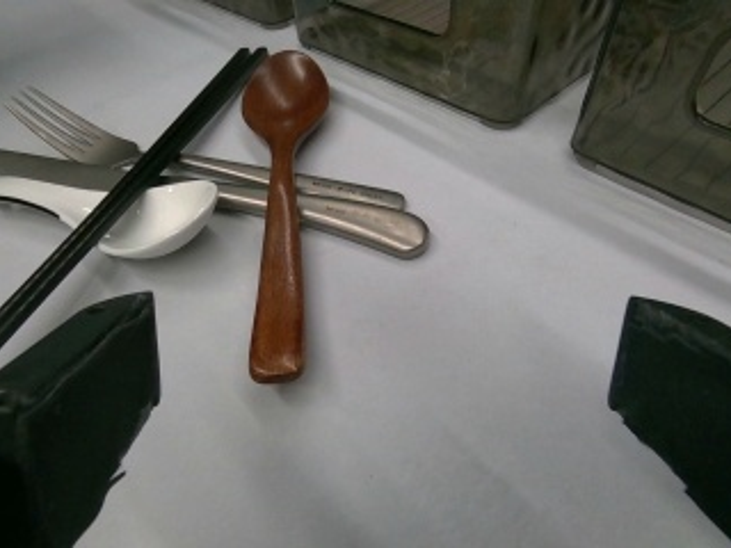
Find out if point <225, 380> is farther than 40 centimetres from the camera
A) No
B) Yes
A
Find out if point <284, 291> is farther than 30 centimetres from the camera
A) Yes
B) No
B
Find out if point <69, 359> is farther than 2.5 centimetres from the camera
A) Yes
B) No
A
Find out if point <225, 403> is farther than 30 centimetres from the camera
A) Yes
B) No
B
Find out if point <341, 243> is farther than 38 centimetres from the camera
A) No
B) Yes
A
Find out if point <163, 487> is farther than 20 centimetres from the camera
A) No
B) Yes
A
